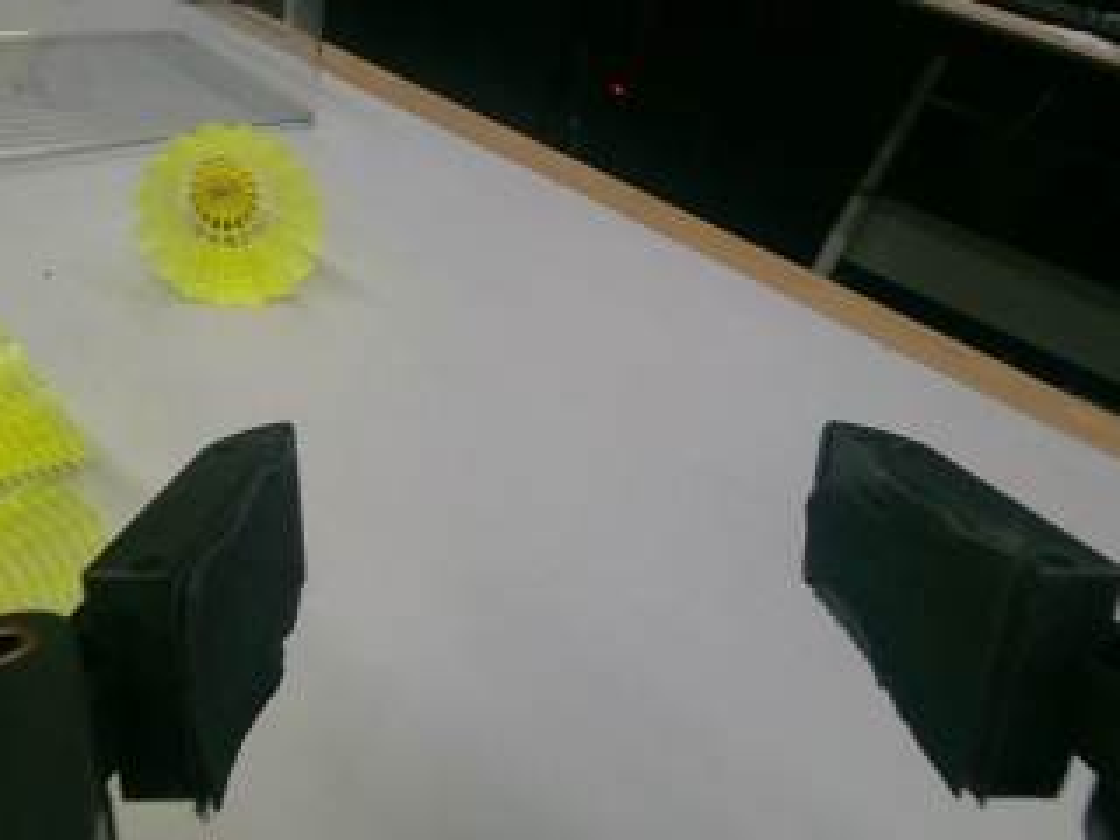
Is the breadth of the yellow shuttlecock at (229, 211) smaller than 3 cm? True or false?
false

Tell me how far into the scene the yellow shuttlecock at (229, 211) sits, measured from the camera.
0.276 m

